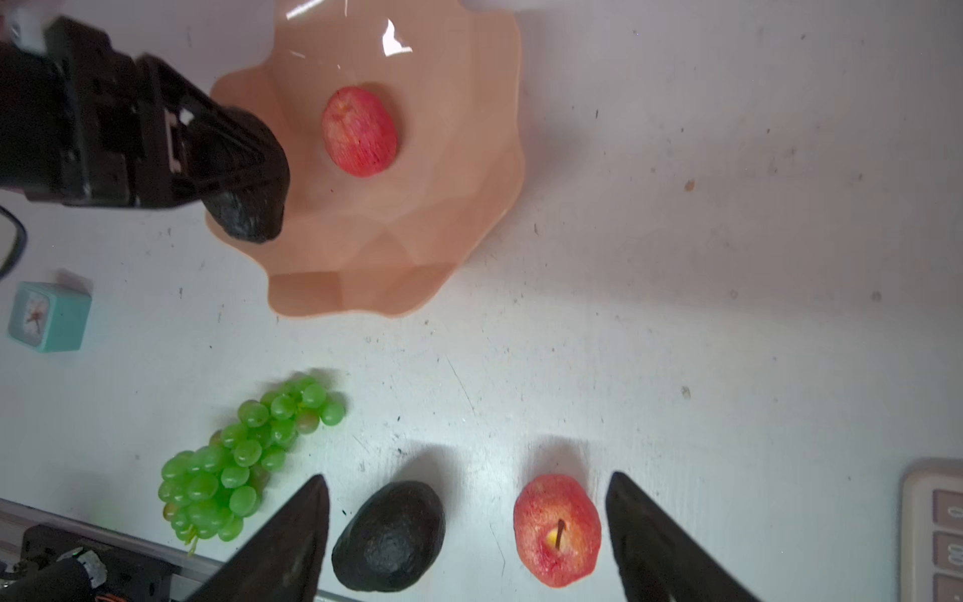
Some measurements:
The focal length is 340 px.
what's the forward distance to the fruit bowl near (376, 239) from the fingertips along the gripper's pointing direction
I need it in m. 0.217
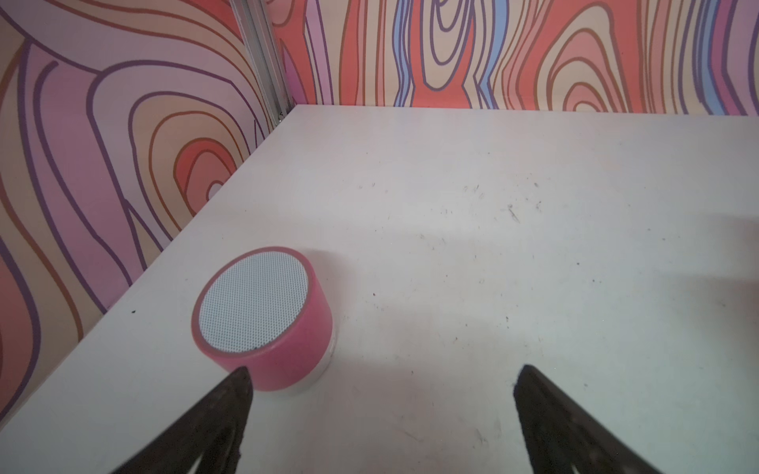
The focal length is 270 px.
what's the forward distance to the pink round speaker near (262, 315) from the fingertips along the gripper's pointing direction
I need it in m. 0.039
